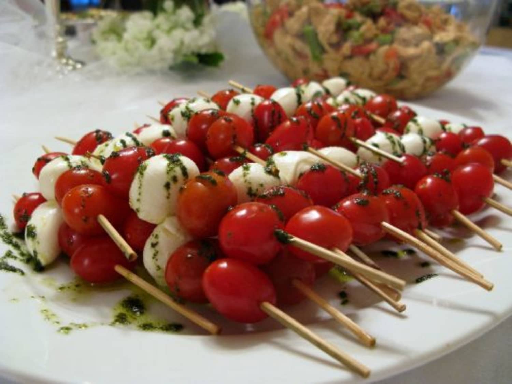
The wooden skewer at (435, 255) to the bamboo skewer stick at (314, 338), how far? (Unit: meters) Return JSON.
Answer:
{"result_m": 0.065}
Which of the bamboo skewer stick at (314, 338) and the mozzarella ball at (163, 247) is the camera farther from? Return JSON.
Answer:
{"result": "mozzarella ball"}
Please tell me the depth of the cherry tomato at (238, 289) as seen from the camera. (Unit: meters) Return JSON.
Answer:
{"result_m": 0.274}
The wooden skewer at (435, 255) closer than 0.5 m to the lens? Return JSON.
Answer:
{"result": true}
